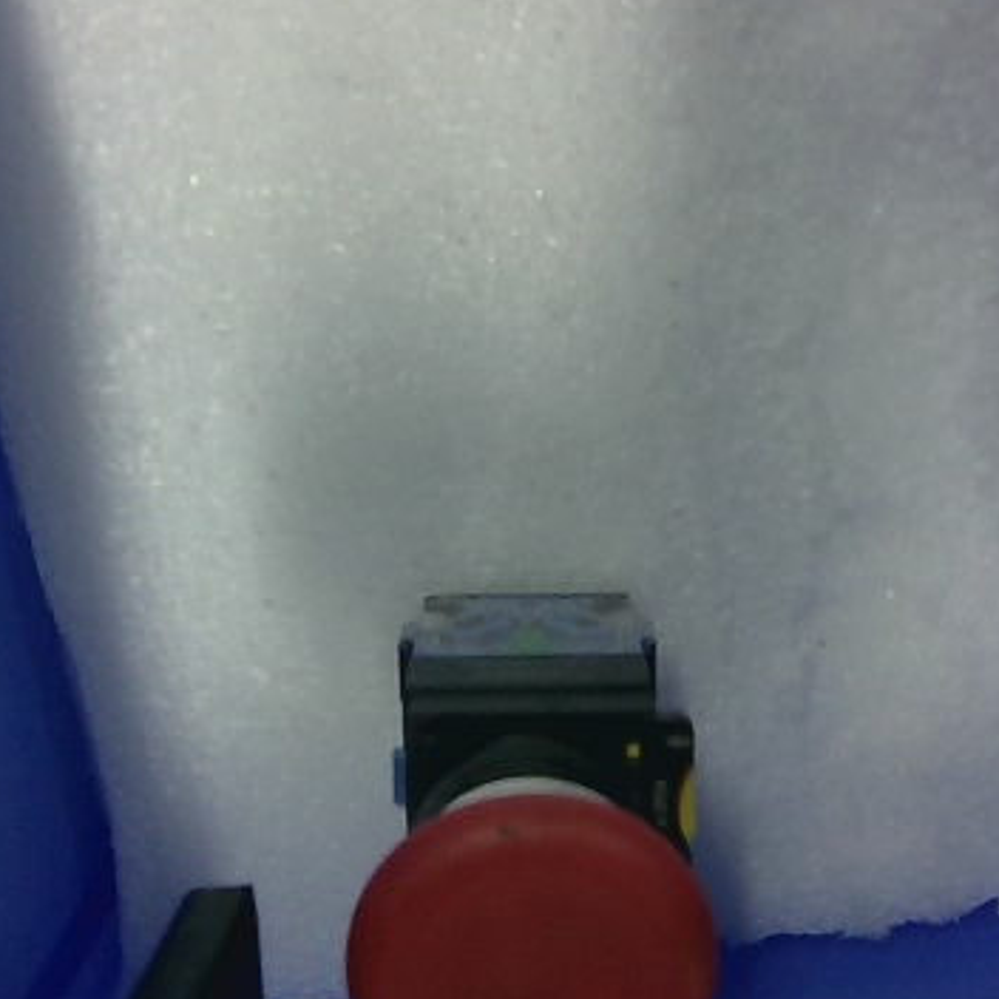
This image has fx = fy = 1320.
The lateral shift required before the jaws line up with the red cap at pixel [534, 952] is 0.5 inches left.
